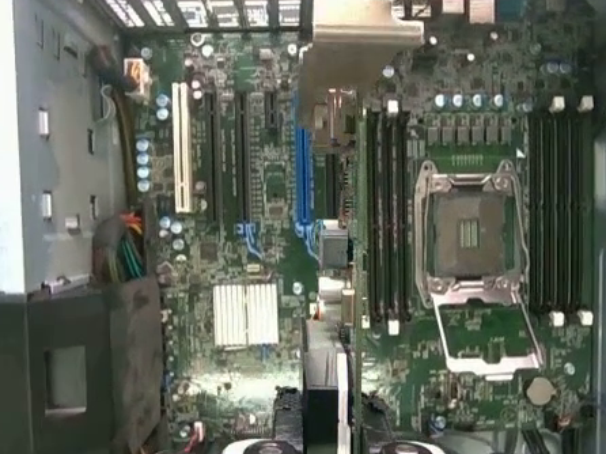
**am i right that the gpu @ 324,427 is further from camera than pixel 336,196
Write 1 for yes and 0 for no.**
0

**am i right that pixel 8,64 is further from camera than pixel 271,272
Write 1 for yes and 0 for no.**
0

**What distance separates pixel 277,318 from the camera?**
about 36.7 cm

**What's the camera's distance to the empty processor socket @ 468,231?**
about 37.5 cm

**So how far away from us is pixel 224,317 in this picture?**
about 36.6 cm

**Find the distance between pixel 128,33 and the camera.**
about 36.6 cm

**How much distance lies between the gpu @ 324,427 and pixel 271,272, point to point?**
about 24.3 cm

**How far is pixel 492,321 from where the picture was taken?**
about 37.9 cm

